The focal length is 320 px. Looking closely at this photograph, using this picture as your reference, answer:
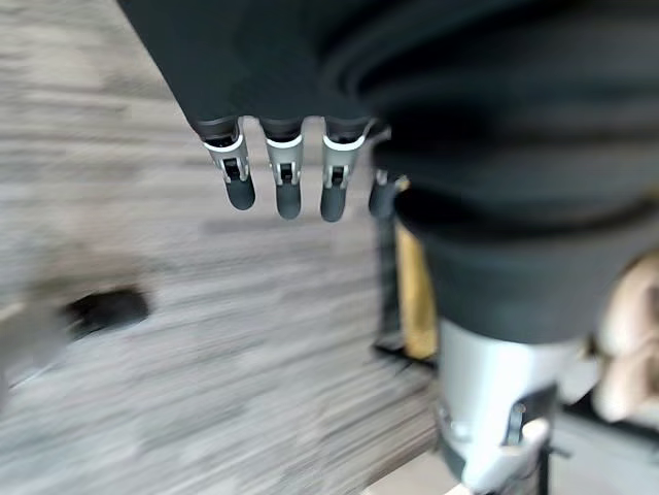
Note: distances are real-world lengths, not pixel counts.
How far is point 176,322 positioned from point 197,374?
0.11m

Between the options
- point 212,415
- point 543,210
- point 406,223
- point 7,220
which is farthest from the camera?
point 212,415

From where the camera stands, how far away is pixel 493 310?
6.7 cm

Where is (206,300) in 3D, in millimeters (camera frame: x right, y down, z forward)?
(-243, 63, 599)

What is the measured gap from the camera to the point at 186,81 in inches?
2.65

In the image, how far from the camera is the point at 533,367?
73 millimetres

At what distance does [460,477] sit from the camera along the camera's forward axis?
187 mm

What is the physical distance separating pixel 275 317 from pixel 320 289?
0.12 m

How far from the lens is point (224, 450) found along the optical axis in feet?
2.08

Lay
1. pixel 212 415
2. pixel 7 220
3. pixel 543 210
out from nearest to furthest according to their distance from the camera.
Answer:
pixel 543 210
pixel 7 220
pixel 212 415

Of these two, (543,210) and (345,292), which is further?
(345,292)

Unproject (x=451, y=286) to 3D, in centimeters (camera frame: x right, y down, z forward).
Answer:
(2.5, 0.4, 7.0)

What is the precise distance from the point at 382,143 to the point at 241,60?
3.1 centimetres

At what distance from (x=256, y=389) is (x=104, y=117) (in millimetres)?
548

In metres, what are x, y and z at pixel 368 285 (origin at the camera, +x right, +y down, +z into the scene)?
(0.077, 0.046, 0.788)

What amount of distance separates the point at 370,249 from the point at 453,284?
72.4cm

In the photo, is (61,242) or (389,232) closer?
(61,242)

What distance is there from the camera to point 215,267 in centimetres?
60.5

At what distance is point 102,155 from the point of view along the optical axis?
49.7 centimetres

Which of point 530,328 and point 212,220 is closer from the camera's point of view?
point 530,328

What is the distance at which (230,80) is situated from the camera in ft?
0.22

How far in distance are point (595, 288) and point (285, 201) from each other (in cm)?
15.2

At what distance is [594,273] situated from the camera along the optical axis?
0.191 feet
